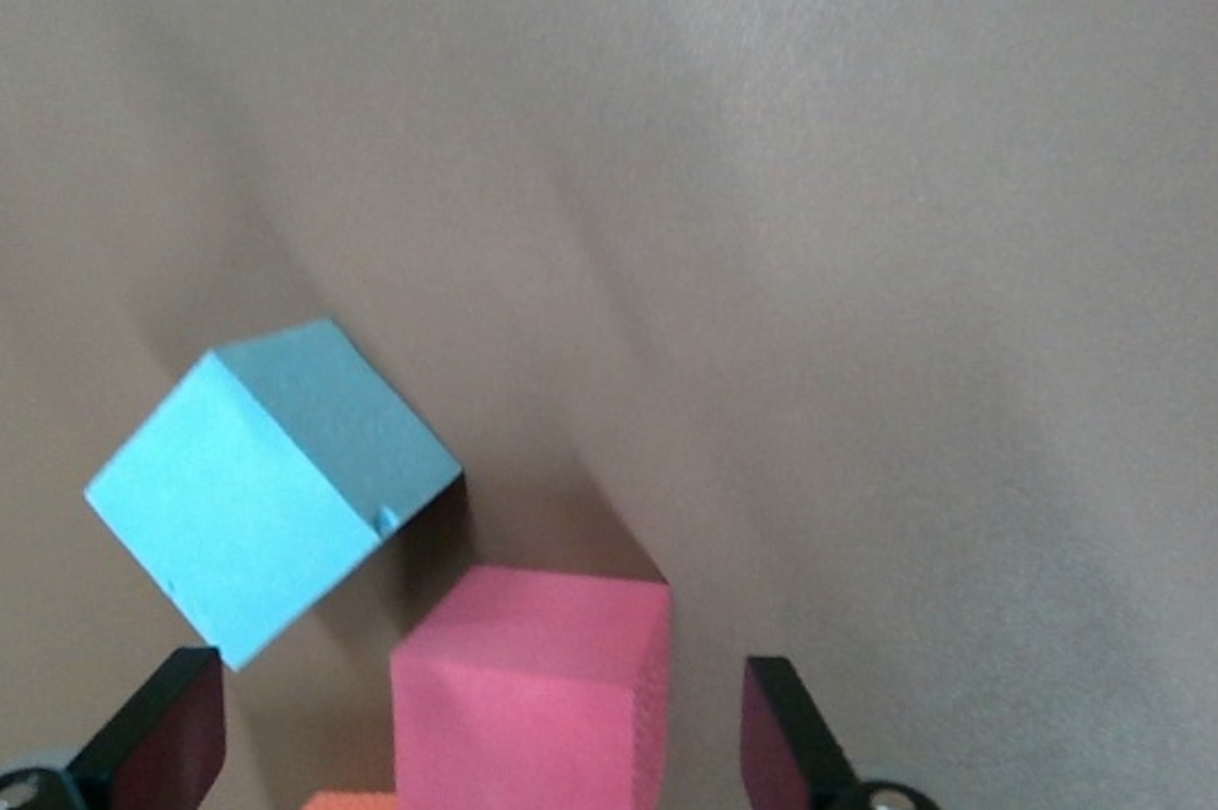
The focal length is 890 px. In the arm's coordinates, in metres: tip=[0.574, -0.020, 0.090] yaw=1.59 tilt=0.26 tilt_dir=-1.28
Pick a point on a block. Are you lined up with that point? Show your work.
Block: pixel (283, 458)
Where the gripper would land: (587, 528)
Offset right in the picture: about -0.061 m
Offset up in the picture: about 0.033 m
Picture right, in the arm's axes = (cos(yaw), sin(yaw)) = (cos(1.59), sin(1.59)) = (-0.019, 1.000)
Picture up, in the arm's axes = (-sin(yaw), cos(yaw)) = (-1.000, -0.019)
Move = offset right * picture right + offset up * picture up = -0.061 * (-0.019, 1.000) + 0.033 * (-1.000, -0.019) = (-0.032, -0.062) m
New position = tip + move = (0.574, -0.020) + (-0.032, -0.062) = (0.542, -0.082) m
Length of the move = sqrt((-0.032)^2 + (-0.062)^2) = 0.070 m
Lined up (within 0.02 m)? 0.070 >= 0.02, so no
